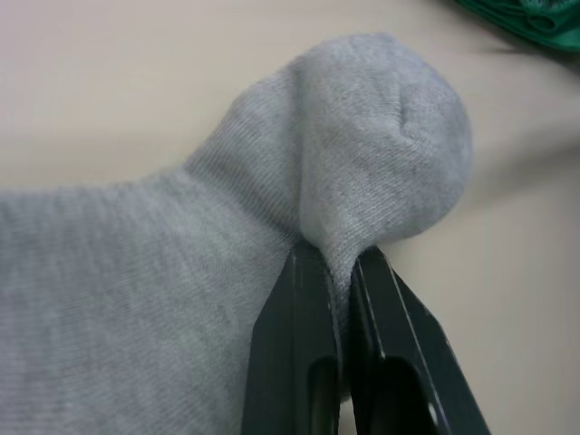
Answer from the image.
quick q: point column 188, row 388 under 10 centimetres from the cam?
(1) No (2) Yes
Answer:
2
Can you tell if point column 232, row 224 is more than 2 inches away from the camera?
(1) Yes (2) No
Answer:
1
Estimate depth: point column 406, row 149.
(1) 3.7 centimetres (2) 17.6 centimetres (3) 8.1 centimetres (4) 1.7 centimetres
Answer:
3
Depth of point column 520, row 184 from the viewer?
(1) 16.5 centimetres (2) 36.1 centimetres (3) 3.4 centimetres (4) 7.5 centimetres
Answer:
1
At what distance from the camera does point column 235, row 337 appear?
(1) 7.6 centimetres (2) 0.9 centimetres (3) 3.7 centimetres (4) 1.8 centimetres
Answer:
1
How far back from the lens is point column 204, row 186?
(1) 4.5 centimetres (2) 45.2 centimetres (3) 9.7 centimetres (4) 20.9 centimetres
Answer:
3
